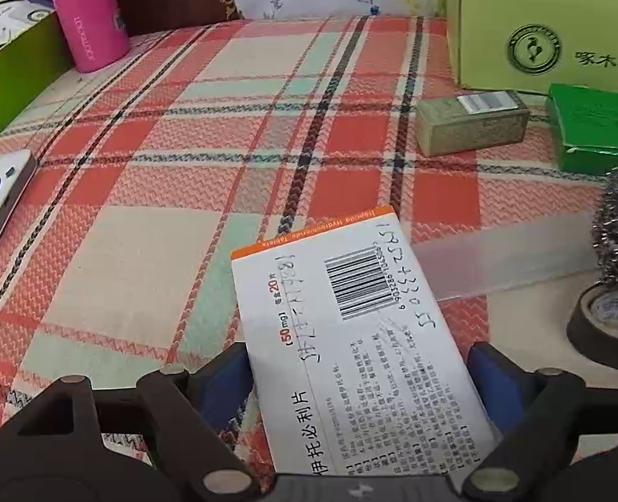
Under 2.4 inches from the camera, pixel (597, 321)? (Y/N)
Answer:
N.
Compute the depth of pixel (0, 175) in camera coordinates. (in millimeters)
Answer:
Approx. 261 millimeters.
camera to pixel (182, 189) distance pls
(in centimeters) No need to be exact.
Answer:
Approx. 24 centimeters.
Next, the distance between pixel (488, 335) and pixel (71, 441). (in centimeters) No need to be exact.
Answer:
Approx. 15 centimeters.
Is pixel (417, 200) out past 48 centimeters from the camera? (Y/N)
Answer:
N.
